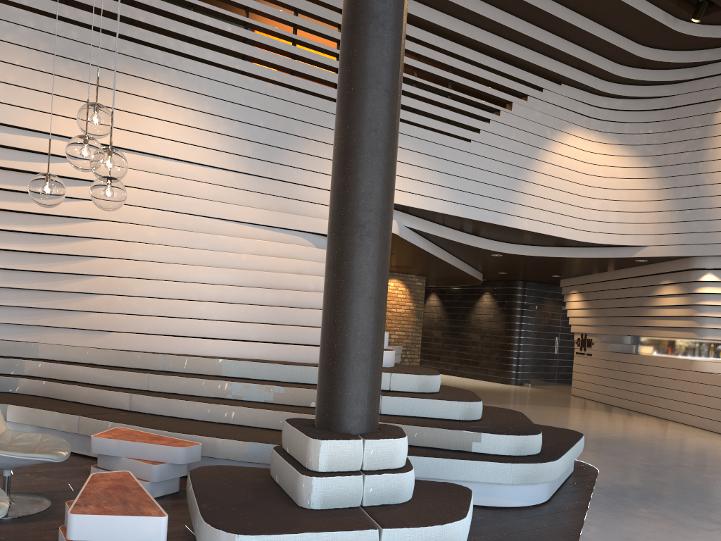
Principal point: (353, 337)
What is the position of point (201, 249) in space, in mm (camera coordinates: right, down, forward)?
(-1583, -926, 6484)

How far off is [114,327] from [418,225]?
4493 millimetres

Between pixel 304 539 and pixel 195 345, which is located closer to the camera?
pixel 304 539

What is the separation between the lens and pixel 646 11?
8.39 meters

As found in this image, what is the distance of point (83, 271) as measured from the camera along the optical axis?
6.09 m

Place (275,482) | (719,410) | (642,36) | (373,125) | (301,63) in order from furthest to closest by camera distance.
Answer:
(719,410), (642,36), (301,63), (275,482), (373,125)

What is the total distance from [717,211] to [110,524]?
9.60 meters

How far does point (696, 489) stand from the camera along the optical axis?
5773 millimetres

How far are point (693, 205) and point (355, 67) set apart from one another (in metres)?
8.02

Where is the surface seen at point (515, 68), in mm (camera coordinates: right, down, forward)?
(2355, -3898, 8999)

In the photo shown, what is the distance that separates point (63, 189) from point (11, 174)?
3296 mm

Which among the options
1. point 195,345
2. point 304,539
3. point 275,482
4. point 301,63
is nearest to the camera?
point 304,539

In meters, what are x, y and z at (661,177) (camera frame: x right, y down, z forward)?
(4.89, -2.55, 9.86)

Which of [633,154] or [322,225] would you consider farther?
[633,154]

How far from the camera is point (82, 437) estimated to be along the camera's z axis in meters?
5.45

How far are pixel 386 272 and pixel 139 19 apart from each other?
439 centimetres

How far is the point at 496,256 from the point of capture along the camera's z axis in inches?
442

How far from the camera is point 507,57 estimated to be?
8.80m

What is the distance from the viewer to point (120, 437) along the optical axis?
4.61 m

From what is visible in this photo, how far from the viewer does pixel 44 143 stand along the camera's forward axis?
5.74 metres

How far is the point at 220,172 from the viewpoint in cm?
666

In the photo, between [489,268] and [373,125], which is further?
[489,268]

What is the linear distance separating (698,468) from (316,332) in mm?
4416
